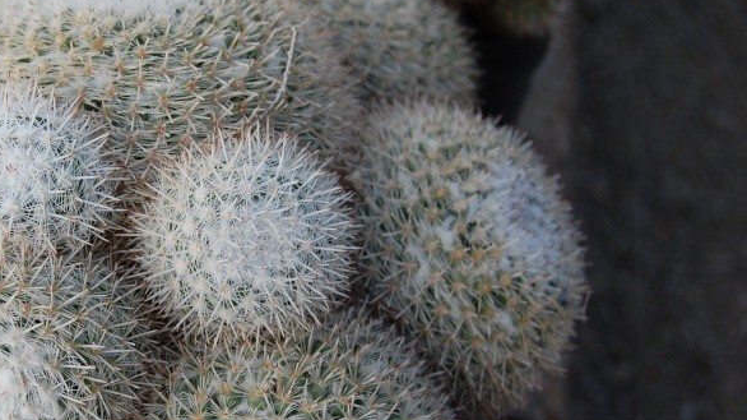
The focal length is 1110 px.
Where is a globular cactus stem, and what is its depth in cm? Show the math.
Pixel: (471, 248)
Endpoints: (407, 105), (529, 391)
Apparent span = sqrt((529 - 407)**2 + (391 - 105)**2) = 311 px
Physical span ~ 9.1 cm
Depth = focal length * physical span / apparent span = 1110 * 9.1 / 311 = 32.5 cm
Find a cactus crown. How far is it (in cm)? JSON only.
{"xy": [157, 52], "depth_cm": 30.6}
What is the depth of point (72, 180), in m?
0.284
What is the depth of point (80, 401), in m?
0.272
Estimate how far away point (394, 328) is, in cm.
32.6
